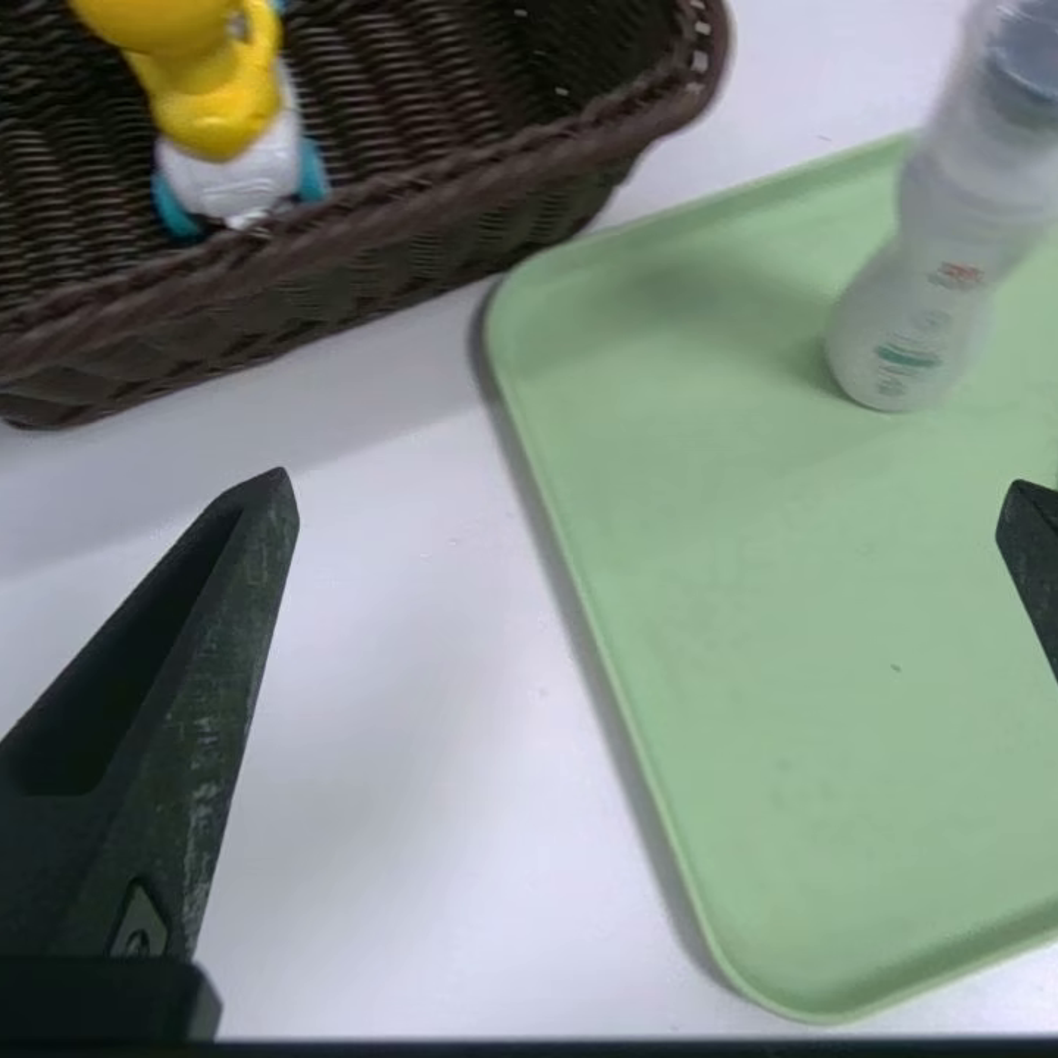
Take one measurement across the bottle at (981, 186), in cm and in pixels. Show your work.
Real size ≈ 3.8 cm
Edge pixels: (914, 145), (1049, 228)
Apparent size = √((1049 - 914)² + (228 - 145)²) = 158 px
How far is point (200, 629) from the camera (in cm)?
9.0
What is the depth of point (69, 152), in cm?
37.2
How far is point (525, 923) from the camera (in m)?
0.287
